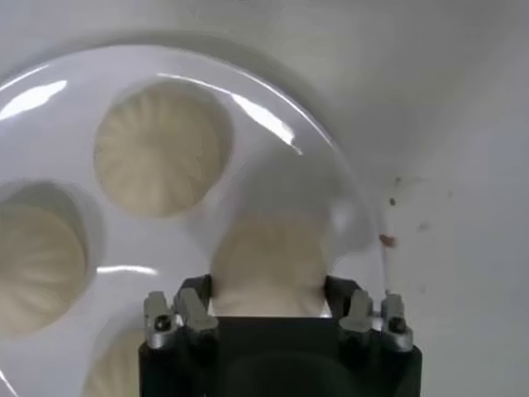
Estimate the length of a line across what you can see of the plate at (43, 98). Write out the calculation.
Actual span ≈ 17.7 cm
Edges: (61, 57), (142, 311)
Apparent span = √((142 − 61)² + (311 − 57)²) = 267 px
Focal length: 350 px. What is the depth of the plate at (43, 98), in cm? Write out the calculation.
Distance from the camera = focal length × actual span / apparent span = 350 × 17.7 / 267 = 23.2 cm
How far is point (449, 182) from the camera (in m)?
0.27
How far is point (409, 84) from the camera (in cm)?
26.5
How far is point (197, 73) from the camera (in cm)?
23.1
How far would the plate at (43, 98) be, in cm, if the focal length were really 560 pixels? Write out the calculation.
Distance from the camera = focal length × actual span / apparent span = 560 × 17.7 / 267 = 37.1 cm
